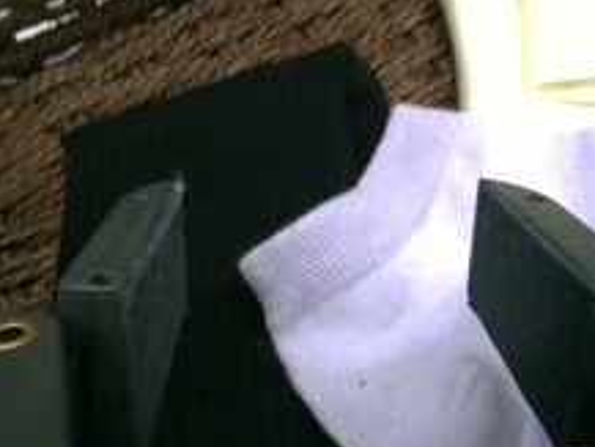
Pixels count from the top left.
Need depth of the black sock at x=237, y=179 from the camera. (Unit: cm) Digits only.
14.0
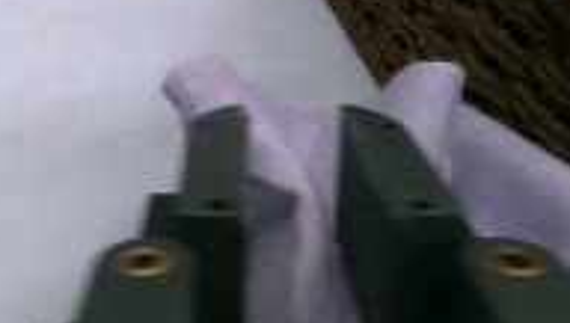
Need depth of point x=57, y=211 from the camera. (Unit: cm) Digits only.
16.3
